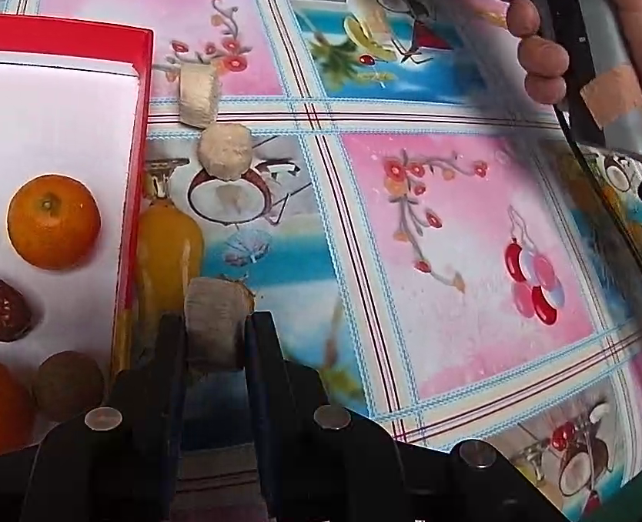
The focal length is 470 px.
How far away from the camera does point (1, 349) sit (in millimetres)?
128

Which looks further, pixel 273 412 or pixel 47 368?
pixel 47 368

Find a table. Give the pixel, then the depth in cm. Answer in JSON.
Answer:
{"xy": [424, 219], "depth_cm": 21.9}

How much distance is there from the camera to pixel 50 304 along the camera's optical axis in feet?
0.462

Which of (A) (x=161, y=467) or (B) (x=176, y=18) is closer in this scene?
(A) (x=161, y=467)

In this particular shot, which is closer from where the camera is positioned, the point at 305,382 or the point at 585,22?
the point at 305,382

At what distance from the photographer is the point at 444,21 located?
0.990 feet

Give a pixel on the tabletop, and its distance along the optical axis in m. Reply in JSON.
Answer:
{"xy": [401, 264], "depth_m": 0.204}

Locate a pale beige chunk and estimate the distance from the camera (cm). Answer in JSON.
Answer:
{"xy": [214, 319], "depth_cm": 12.1}

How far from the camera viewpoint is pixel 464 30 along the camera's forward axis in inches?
12.08

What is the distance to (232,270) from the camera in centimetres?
17.7

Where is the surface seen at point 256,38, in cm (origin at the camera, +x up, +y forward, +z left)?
(11.9, 23.4, 3.1)

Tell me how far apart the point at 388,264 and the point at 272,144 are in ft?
0.242

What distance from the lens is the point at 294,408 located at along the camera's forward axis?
87 millimetres

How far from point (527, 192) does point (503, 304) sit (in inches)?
3.02

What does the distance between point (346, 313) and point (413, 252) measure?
4.5 cm

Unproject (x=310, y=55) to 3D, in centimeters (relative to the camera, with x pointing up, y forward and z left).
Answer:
(11.1, 24.1, 0.2)

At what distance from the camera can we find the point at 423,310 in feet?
0.649

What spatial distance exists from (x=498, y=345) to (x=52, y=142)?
210 millimetres

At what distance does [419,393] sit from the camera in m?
0.181
